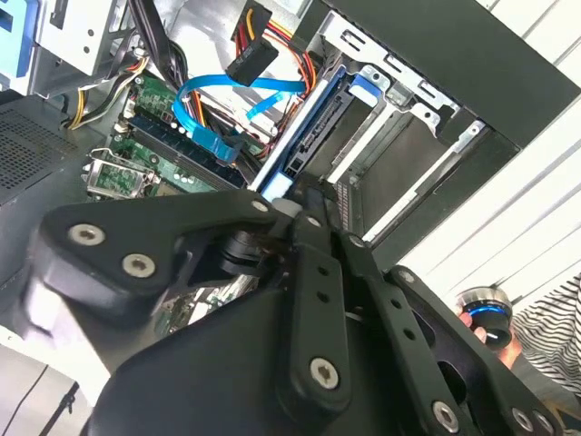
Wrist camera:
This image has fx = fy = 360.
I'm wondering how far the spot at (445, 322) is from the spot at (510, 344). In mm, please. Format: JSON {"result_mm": 424}
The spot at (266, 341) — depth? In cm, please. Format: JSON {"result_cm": 7.2}
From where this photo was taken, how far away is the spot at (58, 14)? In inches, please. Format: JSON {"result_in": 7.5}
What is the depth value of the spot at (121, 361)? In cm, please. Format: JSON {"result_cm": 6.4}
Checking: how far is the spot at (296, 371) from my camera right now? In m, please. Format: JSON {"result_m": 0.060}
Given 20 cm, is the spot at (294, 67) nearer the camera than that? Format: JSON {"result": false}
